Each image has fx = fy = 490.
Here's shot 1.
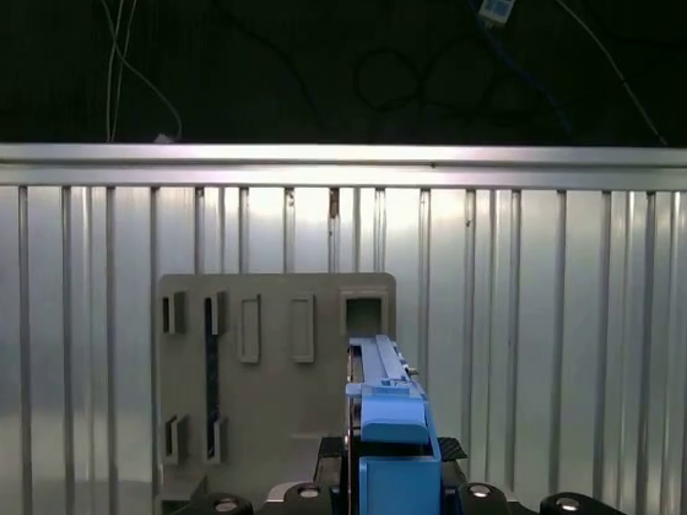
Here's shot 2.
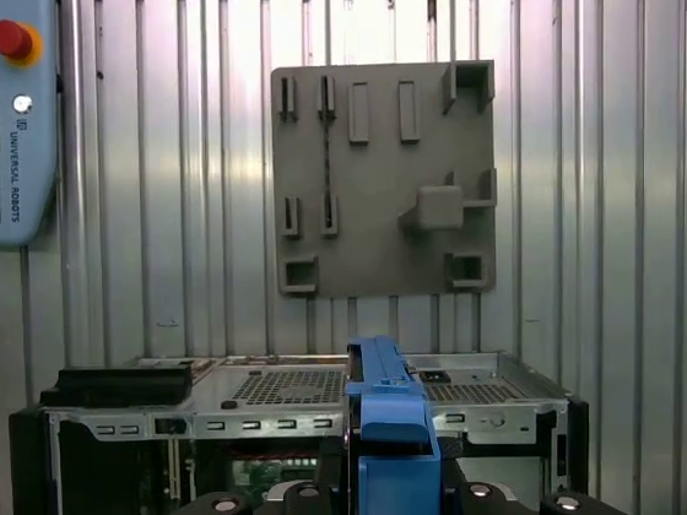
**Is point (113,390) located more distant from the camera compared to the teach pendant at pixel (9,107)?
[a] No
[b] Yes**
a

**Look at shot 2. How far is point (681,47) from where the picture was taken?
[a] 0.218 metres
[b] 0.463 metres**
b

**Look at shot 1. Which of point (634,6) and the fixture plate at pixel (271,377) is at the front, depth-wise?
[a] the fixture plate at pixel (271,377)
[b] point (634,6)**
a

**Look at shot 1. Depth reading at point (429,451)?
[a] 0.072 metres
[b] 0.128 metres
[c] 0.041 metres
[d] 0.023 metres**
b

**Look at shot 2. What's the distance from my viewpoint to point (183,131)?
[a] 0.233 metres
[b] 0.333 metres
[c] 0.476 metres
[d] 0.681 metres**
c

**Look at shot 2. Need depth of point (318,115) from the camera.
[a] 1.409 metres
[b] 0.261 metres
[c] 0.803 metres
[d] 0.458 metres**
d

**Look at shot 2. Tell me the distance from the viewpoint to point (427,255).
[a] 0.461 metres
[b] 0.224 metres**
a

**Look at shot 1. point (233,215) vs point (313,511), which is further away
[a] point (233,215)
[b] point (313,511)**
a

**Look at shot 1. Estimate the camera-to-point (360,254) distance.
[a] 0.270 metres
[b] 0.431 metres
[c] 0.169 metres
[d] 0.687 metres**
b

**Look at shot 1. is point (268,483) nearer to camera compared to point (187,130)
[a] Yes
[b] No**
a

